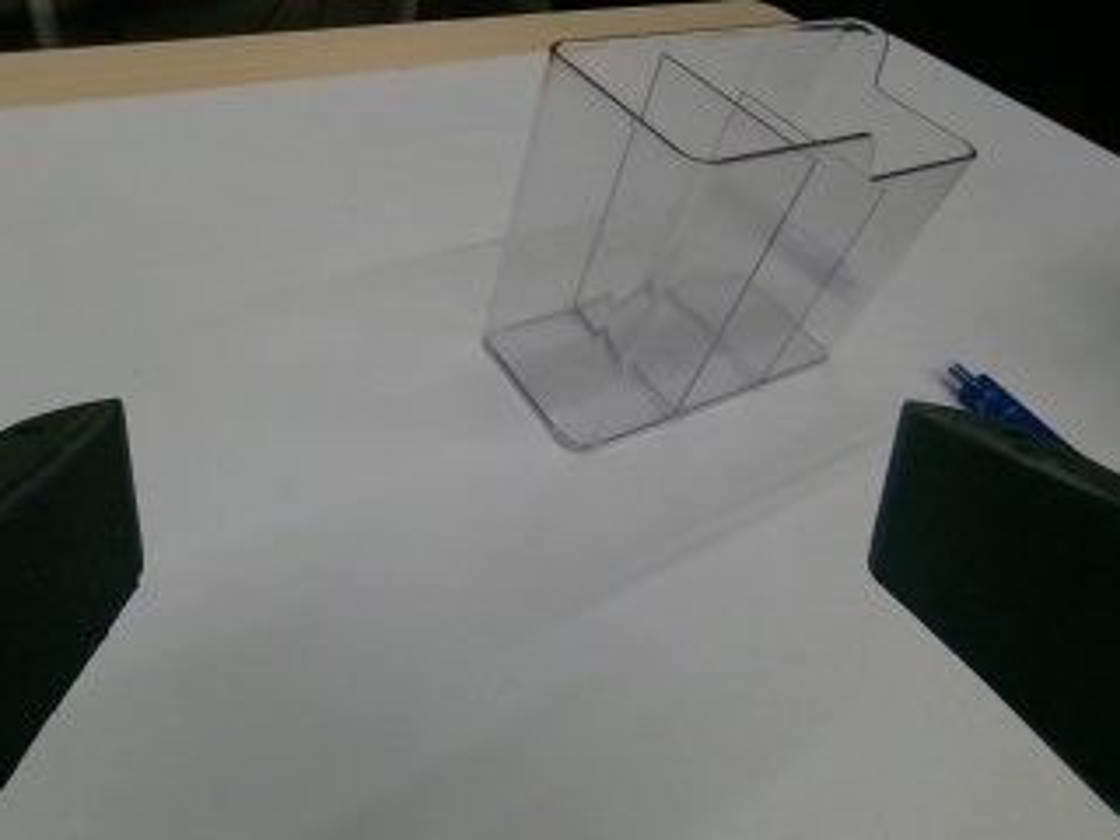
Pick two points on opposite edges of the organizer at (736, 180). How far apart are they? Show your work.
Actual size ~ 13.1 cm
Edge pixels: (505, 250), (927, 216)
Size in the image = sqrt((927 - 505)**2 + (250 - 216)**2) = 423 px
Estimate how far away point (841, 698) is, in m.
0.197
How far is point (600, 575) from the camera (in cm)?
21.1
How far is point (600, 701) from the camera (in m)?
0.187
